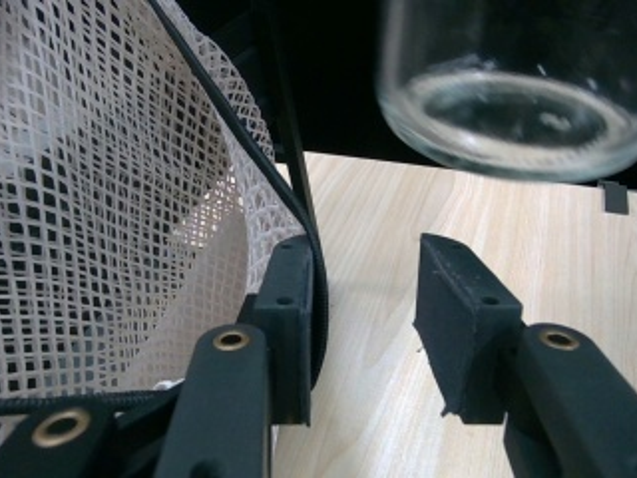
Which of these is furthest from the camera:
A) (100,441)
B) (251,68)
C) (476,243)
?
(476,243)

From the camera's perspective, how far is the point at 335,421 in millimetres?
305

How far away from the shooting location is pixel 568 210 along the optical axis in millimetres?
430

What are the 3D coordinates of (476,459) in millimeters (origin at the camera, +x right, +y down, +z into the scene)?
(103, 142, 275)

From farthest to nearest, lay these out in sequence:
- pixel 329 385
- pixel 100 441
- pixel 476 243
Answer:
pixel 476 243
pixel 329 385
pixel 100 441

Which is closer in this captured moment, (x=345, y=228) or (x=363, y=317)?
(x=363, y=317)

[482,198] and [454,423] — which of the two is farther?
[482,198]

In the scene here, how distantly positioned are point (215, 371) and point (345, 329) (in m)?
0.31

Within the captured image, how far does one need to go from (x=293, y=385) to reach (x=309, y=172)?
1.530ft

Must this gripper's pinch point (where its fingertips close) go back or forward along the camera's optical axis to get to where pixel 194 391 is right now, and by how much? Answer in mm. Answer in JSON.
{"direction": "back", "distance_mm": 55}

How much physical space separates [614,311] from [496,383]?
0.34m

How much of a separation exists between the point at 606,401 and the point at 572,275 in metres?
0.37

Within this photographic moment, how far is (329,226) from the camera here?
45.4cm

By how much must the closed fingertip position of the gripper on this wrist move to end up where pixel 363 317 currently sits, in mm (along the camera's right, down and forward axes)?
(25, 59, 253)

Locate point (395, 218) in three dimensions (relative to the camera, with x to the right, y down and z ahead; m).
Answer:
(0.081, -0.022, 0.451)

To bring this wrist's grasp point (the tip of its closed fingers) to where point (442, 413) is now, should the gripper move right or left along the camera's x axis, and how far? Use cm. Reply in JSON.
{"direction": "right", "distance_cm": 7.3}

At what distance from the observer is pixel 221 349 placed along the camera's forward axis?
0.217ft

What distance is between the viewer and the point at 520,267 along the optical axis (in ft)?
1.26

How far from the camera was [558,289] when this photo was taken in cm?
36.3

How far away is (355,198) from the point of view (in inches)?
19.01

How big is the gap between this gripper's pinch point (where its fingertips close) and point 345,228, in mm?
337

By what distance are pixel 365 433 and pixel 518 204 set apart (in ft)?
0.94

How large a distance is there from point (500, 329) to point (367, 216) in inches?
15.26

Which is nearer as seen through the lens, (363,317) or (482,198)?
(363,317)

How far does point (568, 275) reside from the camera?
1.220 feet

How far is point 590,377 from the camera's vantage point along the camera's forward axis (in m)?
0.06

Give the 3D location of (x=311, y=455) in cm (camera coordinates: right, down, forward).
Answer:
(-0.4, 14.6, 29.0)
